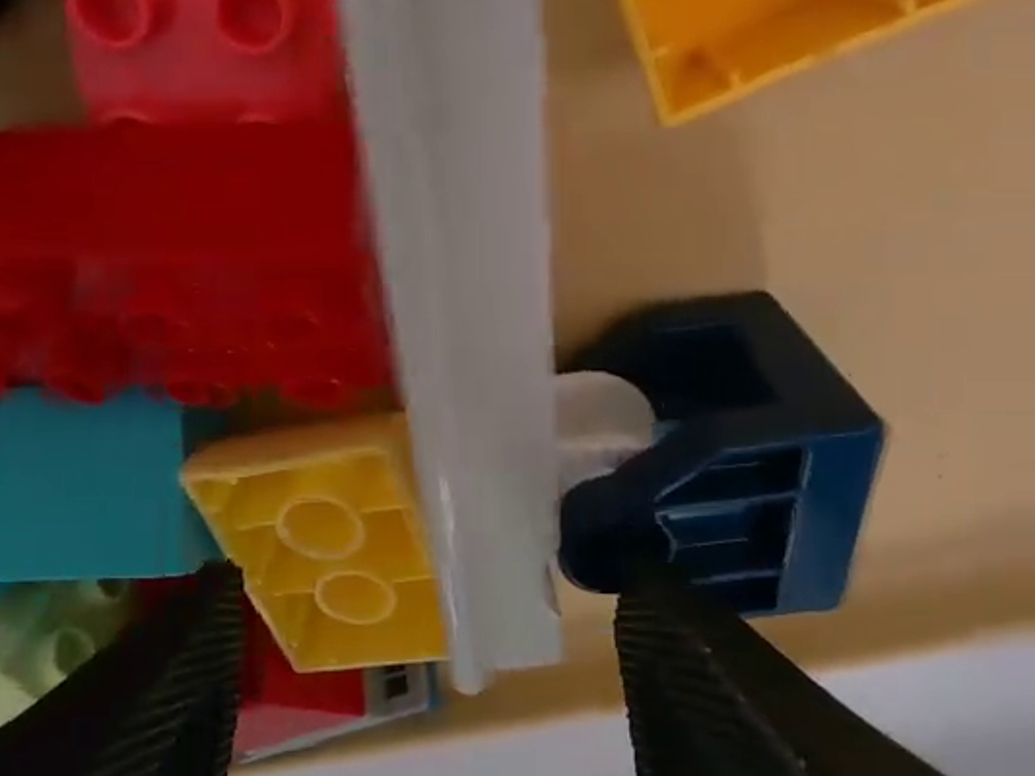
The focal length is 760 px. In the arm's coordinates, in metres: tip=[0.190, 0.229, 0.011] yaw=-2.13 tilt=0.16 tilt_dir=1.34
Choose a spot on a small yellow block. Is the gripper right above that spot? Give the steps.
Small yellow block: at (327, 536)
Going straight down, the gripper lands at: (435, 590)
Offset right in the picture ≈ -0.017 m
Offset up in the picture ≈ -0.003 m
Picture right, in the arm's axes = (cos(yaw), sin(yaw)) = (cos(-2.13), sin(-2.13)) = (-0.531, -0.848)
Picture up, in the arm's axes = (-sin(yaw), cos(yaw)) = (0.848, -0.531)
Move = offset right * picture right + offset up * picture up = -0.017 * (-0.531, -0.848) + (-0.003) * (0.848, -0.531) = (0.006, 0.016) m
New position = tip + move = (0.190, 0.229) + (0.006, 0.016) = (0.196, 0.245) m
Length of the move = sqrt(0.006^2 + 0.016^2) = 0.017 m
Lined up (within 0.02 m)? 0.017 < 0.02, so yes
